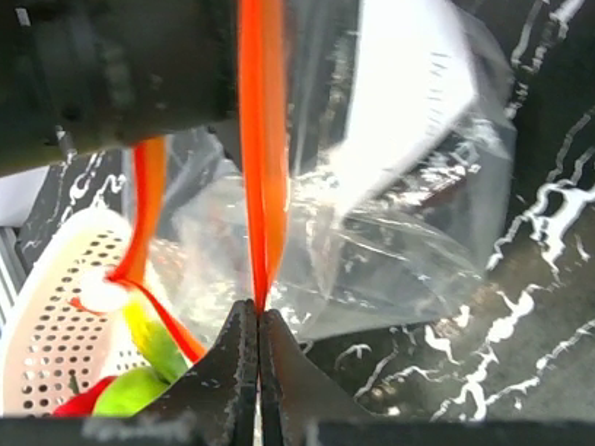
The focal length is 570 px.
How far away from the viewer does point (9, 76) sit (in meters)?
0.157

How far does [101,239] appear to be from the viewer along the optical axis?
389mm

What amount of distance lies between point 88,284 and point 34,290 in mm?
39

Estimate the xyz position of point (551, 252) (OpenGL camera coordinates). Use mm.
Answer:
(116, -14, -267)

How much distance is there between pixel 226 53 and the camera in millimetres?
179

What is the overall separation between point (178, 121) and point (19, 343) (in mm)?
335

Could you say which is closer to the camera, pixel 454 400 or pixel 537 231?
pixel 537 231

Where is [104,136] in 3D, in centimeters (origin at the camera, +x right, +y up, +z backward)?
(-6.2, 2.8, -18.1)

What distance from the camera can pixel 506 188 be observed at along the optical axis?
281 millimetres

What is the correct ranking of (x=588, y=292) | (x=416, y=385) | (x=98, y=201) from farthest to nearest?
(x=98, y=201), (x=416, y=385), (x=588, y=292)

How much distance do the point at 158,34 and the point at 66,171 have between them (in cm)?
42.6

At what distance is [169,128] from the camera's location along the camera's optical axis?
0.192 m

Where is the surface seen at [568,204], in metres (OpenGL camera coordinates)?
(0.122, 0.008, -0.263)

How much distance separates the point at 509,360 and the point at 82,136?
0.217 metres

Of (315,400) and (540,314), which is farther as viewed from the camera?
(540,314)

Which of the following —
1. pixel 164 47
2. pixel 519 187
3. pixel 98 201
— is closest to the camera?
pixel 164 47

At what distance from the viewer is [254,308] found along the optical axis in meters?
0.144

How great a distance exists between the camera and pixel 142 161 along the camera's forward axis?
20.8 centimetres

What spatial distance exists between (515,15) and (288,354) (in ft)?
0.789

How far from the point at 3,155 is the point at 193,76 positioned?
64 millimetres

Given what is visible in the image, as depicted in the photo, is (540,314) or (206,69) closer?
(206,69)

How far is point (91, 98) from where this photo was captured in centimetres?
17.1

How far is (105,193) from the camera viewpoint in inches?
19.97
